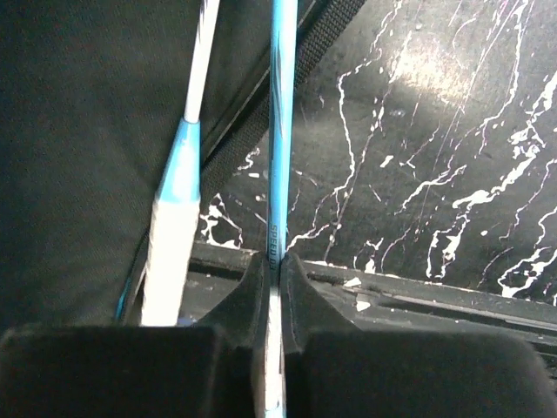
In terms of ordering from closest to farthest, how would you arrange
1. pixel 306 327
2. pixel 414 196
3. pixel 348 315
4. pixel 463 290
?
pixel 306 327 → pixel 414 196 → pixel 463 290 → pixel 348 315

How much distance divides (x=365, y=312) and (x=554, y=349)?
6.48 inches

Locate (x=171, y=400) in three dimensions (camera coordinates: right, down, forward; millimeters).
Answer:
(-9, 15, 30)

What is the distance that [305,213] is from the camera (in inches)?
9.51

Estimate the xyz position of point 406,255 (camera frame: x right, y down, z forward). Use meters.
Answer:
(0.088, 0.032, 0.257)

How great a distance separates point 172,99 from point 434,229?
0.176m

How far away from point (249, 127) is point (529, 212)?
17.7 centimetres

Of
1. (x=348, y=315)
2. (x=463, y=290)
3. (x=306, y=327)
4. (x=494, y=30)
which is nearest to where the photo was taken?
(x=306, y=327)

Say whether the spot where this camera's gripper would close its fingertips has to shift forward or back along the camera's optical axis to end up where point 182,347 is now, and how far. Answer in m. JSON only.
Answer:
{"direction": "back", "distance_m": 0.116}

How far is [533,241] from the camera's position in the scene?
24.0 cm

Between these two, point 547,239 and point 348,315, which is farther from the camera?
point 348,315

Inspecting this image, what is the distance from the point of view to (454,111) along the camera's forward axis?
0.193m

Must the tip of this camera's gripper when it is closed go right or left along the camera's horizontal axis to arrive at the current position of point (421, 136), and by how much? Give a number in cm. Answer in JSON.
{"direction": "right", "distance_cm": 7.8}

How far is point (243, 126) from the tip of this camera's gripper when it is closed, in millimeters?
85

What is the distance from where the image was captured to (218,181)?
0.224 meters

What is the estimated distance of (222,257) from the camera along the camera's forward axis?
0.283 metres

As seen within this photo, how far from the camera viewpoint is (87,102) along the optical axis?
0.194 metres

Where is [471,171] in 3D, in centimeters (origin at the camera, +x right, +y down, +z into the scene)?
(11.0, -2.1, 21.4)

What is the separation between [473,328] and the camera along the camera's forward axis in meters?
0.301

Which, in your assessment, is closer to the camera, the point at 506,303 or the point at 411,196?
the point at 411,196

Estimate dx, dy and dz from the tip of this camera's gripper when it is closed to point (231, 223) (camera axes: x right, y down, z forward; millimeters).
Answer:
(-31, -12, 103)

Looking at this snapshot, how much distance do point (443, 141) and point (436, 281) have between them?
0.114 metres

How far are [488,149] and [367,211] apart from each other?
0.075 m

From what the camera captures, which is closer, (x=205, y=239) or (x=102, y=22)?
(x=102, y=22)

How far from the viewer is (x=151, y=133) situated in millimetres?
204

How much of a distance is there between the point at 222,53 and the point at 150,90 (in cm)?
4.2

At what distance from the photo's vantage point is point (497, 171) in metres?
0.212
